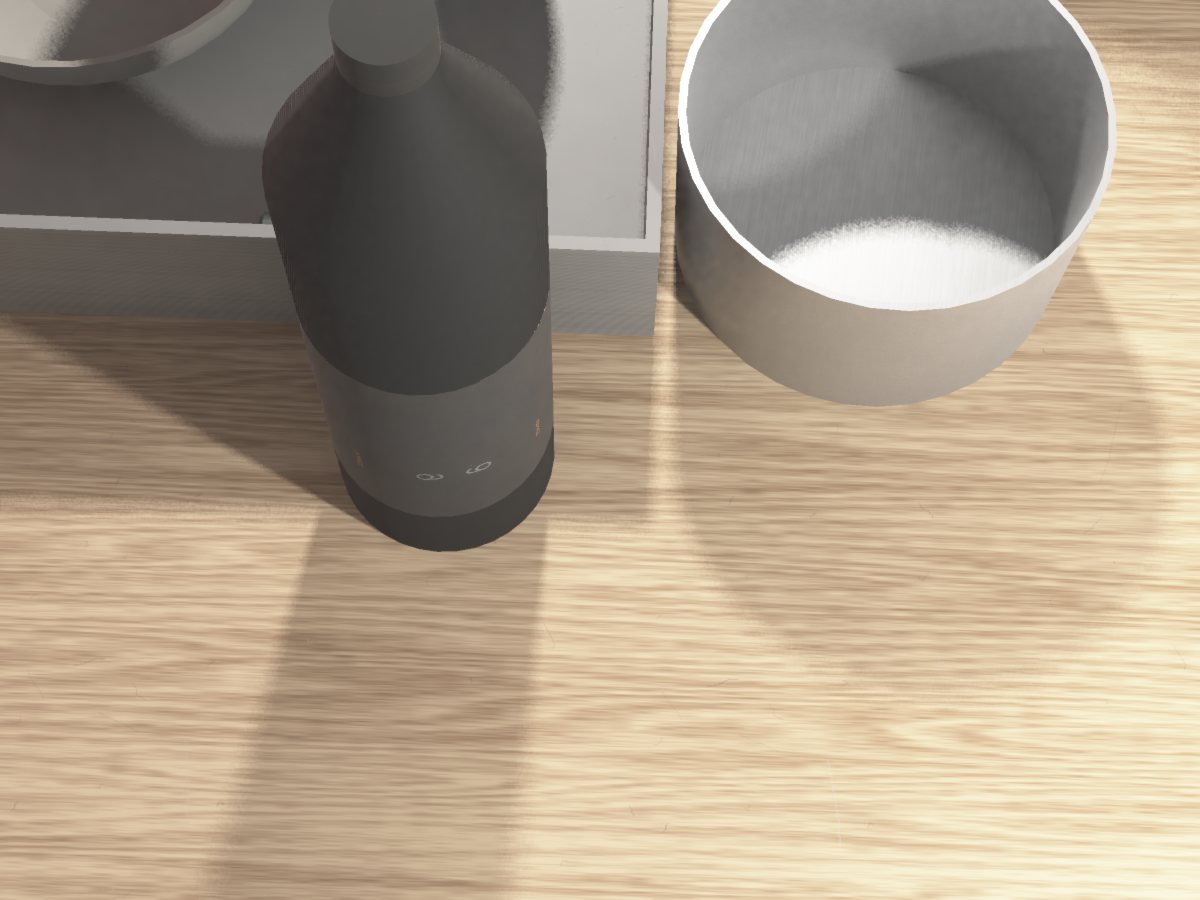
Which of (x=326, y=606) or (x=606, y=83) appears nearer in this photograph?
(x=326, y=606)

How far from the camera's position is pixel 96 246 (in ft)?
2.752

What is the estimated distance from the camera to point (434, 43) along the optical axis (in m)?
0.589

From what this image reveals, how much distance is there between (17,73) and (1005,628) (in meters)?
0.461

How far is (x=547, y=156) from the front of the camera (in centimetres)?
92.4

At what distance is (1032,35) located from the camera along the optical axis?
0.871 m

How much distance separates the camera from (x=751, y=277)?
81.9 centimetres

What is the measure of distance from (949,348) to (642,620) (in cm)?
16.1

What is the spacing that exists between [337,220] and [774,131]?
342 mm

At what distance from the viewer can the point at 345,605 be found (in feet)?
2.783

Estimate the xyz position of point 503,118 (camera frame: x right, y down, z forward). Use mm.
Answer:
(-29, -99, 638)

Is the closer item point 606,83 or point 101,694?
point 101,694

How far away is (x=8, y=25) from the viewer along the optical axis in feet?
3.079

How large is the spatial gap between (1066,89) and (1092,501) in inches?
6.61

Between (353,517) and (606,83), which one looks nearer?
(353,517)

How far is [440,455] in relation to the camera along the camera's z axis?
763 mm

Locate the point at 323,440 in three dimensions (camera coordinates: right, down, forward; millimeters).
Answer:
(-113, -4, 875)
